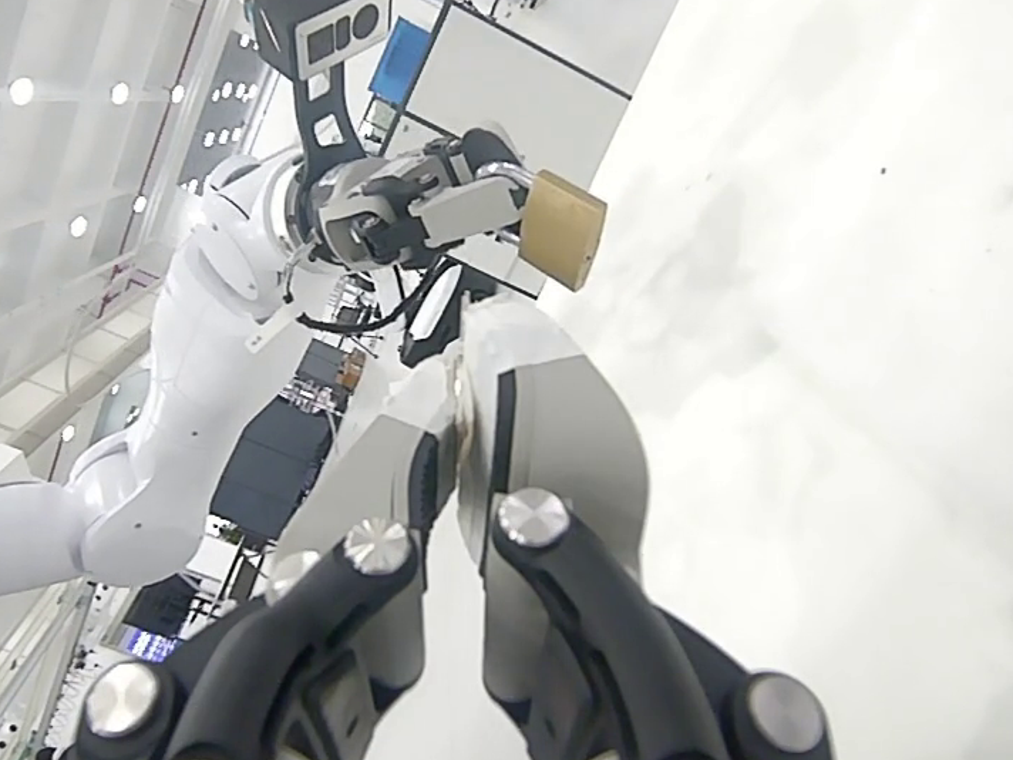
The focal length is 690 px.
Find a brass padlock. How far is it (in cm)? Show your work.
Location: (562, 218)
Edges: (545, 273), (574, 187)
Apparent size = sqrt((574 - 545)^2 + (273 - 187)^2) = 91 px
True size: about 3.6 cm
Distance from the camera = focal length * true size / apparent size = 690 * 3.6 / 91 = 27.3 cm
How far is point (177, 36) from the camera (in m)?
5.916
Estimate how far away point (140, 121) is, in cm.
593.8
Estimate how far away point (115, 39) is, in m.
5.167
